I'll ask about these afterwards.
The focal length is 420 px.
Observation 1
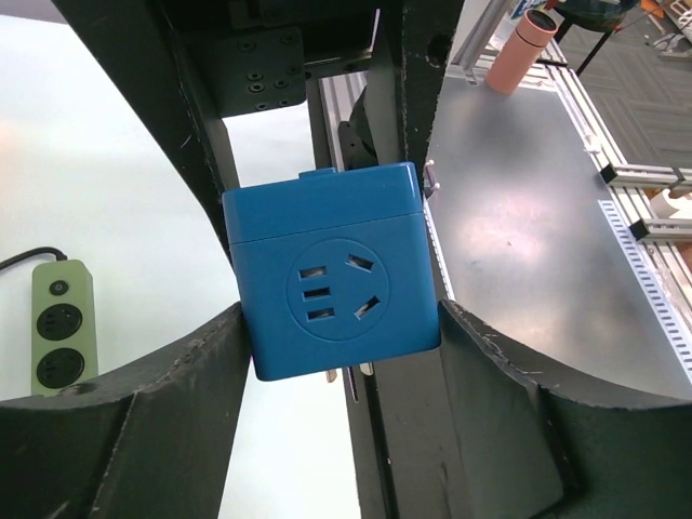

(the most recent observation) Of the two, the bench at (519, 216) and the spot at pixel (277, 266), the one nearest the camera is the spot at pixel (277, 266).
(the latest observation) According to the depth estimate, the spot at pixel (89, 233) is 18.6 inches from the camera.
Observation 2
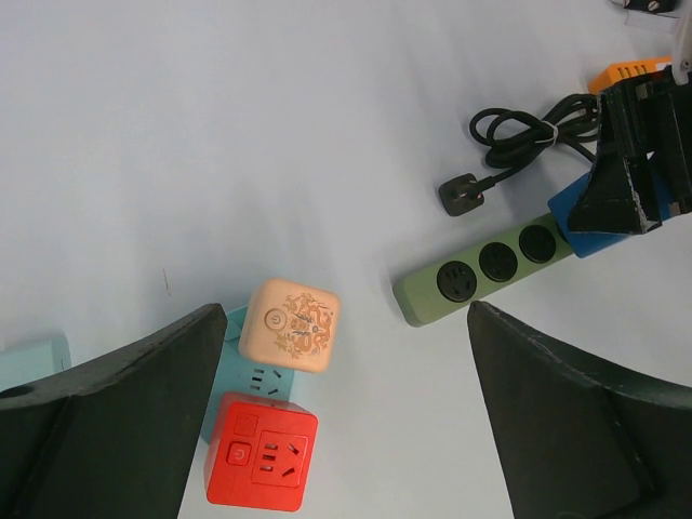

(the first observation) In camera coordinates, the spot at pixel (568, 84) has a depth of 35.4 inches.
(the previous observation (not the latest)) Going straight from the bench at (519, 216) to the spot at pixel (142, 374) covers 26.0 inches.
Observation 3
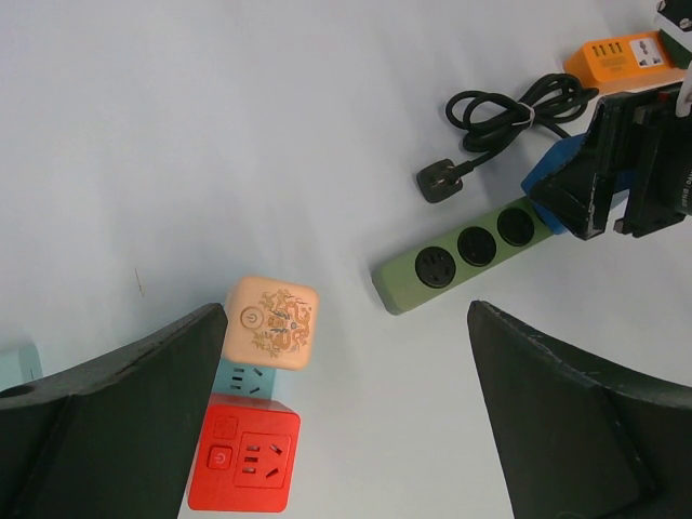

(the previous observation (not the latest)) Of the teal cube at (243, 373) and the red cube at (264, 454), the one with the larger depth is the teal cube.
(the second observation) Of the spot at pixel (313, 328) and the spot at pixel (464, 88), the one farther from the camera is the spot at pixel (464, 88).
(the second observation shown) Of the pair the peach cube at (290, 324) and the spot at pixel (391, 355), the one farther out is the spot at pixel (391, 355).
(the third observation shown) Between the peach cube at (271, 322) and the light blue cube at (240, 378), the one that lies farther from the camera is the light blue cube.
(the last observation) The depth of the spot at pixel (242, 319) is 10.4 inches.
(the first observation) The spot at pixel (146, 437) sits 2.8 inches from the camera.
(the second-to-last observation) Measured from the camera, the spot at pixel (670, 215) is 10.8 inches away.
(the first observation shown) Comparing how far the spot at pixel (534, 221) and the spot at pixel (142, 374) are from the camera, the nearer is the spot at pixel (142, 374).
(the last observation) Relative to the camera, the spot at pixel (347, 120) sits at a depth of 16.1 inches.
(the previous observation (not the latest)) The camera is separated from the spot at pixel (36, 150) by 14.3 inches.
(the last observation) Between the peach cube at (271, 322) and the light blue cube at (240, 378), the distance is 2.9 inches.
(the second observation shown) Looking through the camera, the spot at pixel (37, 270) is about 13.5 inches away.
